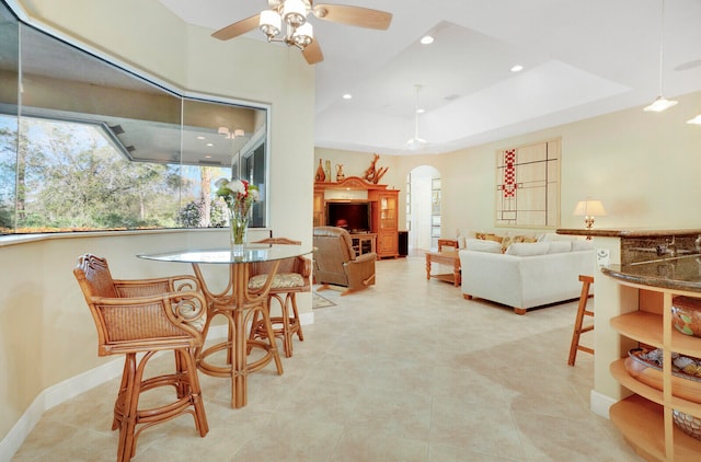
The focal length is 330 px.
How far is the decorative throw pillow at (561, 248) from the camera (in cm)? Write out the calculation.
Endpoints: (548, 248), (571, 247)
Actual size ≈ 29.4 cm
Size in pixels = sqrt((571 - 548)^2 + (248 - 247)^2) = 23 px
Distance = focal length * actual size / size in pixels = 330 * 29.4 / 23 = 421.8 cm
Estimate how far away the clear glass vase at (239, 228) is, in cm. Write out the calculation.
Endpoints: (242, 206), (236, 256)
Actual size ≈ 36.6 cm
Size in pixels = sqrt((242 - 236)^2 + (256 - 206)^2) = 50 px
Distance = focal length * actual size / size in pixels = 330 * 36.6 / 50 = 241.6 cm
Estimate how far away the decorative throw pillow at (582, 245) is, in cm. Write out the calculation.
Endpoints: (571, 245), (592, 243)
Actual size ≈ 29.5 cm
Size in pixels = sqrt((592 - 571)^2 + (245 - 243)^2) = 21 px
Distance = focal length * actual size / size in pixels = 330 * 29.5 / 21 = 463.6 cm
